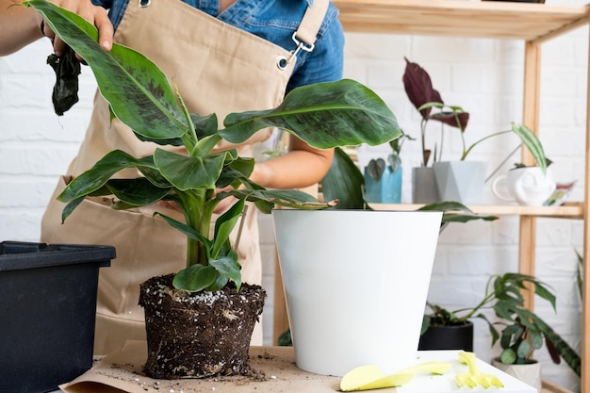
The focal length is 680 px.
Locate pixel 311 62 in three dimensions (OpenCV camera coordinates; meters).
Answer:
(0.03, -0.23, 1.19)

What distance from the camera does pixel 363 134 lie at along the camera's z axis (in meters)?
0.61

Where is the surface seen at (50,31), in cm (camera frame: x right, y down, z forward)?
(-29, -19, 80)

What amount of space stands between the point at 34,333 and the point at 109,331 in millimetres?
511

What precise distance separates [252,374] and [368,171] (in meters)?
1.20

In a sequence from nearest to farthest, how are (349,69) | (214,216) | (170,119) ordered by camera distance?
(170,119)
(214,216)
(349,69)

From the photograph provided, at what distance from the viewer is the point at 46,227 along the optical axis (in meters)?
1.17

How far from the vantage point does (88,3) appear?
0.75 m

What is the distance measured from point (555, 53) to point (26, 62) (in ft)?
5.25

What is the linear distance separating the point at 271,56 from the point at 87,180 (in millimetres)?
541

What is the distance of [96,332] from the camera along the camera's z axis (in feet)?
3.71

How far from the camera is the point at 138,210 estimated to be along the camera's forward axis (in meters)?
1.13

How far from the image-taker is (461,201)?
1.81 meters

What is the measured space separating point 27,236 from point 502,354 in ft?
4.44

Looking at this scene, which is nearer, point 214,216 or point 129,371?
point 129,371

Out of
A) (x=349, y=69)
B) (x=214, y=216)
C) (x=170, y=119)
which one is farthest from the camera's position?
(x=349, y=69)

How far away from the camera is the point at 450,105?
2.10 metres

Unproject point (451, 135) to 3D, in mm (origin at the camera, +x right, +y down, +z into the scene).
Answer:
(484, -189, 2096)

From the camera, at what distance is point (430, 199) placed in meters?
1.87

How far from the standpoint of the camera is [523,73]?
212 cm

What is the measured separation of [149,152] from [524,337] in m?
1.29

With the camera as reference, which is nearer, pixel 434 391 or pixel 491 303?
pixel 434 391

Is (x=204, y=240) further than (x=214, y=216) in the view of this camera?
No
